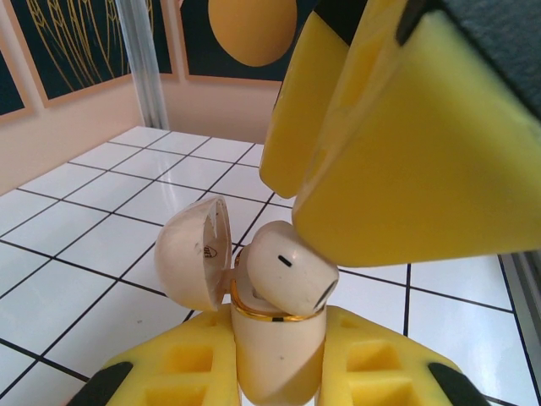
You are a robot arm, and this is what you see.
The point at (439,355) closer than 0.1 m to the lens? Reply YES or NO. YES.
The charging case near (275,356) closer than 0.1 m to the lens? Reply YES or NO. YES.
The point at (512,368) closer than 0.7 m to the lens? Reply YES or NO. YES.
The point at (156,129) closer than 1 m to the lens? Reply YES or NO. YES.
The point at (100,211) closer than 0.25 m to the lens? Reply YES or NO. NO.
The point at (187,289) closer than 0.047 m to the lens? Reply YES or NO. NO.
